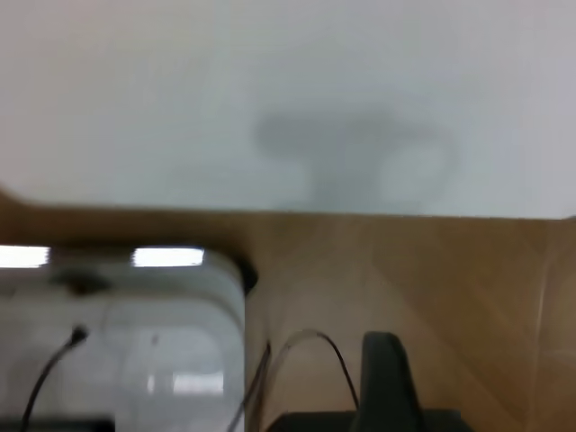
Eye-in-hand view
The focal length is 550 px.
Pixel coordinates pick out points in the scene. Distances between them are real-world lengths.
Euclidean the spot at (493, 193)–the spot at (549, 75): 0.087 m
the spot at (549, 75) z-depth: 0.372 m
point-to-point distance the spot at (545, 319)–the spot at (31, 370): 0.383 m
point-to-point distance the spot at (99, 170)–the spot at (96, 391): 0.158 m
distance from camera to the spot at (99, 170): 0.365 m
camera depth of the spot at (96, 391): 0.394 m
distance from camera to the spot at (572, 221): 0.414 m
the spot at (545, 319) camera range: 0.426 m
